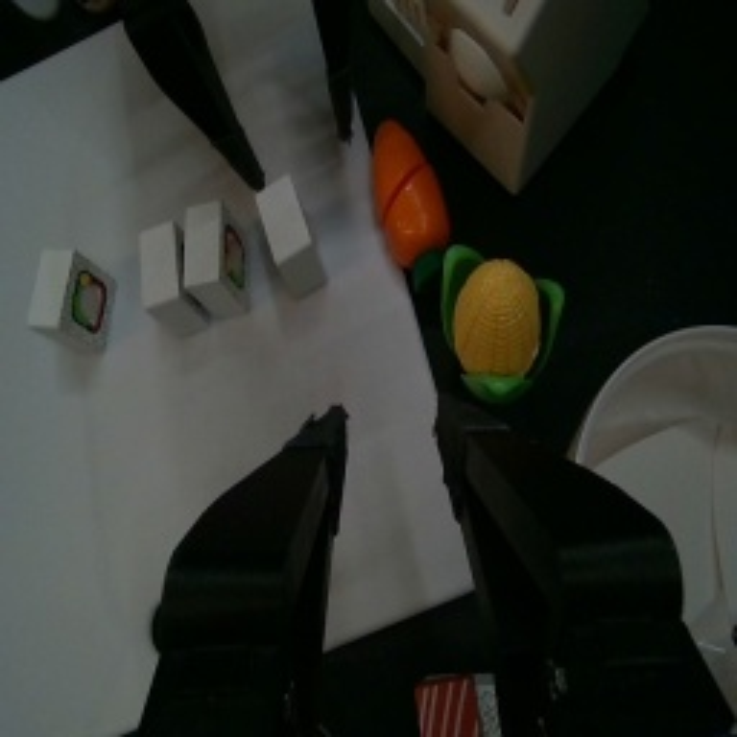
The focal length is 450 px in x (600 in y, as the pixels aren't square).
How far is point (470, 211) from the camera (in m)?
0.28
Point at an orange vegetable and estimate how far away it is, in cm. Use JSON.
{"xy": [407, 197], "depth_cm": 25.1}
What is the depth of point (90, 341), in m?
0.27
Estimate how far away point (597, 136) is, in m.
0.28
